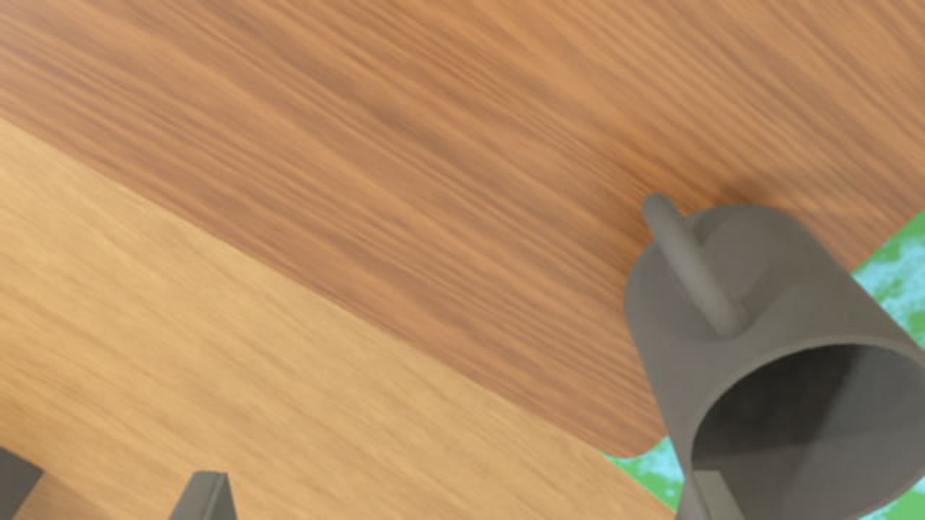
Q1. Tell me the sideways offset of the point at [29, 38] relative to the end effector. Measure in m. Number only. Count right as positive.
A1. -0.143

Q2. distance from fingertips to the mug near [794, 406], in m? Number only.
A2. 0.202

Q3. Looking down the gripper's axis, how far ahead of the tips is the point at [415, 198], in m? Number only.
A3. 0.161

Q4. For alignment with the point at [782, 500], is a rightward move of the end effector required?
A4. Yes

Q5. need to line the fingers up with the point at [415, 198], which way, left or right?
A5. left

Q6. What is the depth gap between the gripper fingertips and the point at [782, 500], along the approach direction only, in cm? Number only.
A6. 8.6

